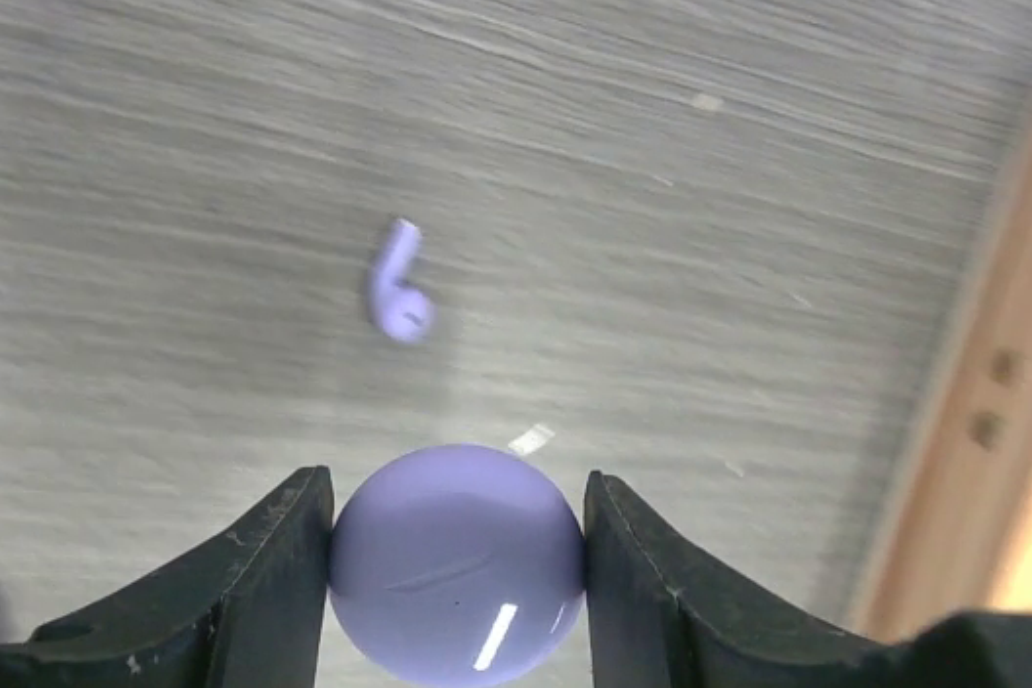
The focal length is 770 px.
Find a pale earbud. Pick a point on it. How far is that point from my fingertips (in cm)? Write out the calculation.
Where the fingertips would meet: at (449, 489), depth ≈ 14.9 cm
Pale earbud: at (403, 311), depth ≈ 21.9 cm
Ahead = object depth − fingertip depth = 21.9 − 14.9 = 7.0 cm
Right of the fingertips ≈ -1.4 cm
Down from the fingertips ≈ -4.3 cm
Total distance = √(ahead² + right² + down²) = √(7.0² + (-1.4)² + (-4.3)²) = 8.3 cm
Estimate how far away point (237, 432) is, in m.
0.216
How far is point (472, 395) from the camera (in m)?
0.234
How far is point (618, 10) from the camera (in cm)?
22.2
